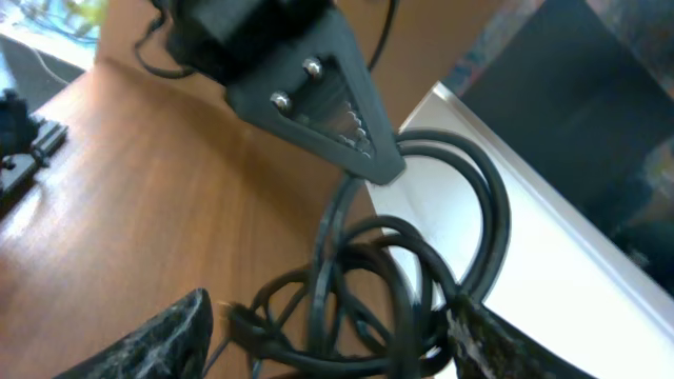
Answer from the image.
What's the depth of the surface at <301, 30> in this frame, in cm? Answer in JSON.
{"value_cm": 15.1}
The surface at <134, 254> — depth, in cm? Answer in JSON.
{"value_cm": 50.0}
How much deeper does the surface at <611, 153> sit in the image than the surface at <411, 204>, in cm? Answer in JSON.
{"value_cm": 29.5}
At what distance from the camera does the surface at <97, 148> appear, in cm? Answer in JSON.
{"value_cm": 60.7}
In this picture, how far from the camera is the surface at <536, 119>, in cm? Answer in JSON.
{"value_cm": 109.8}
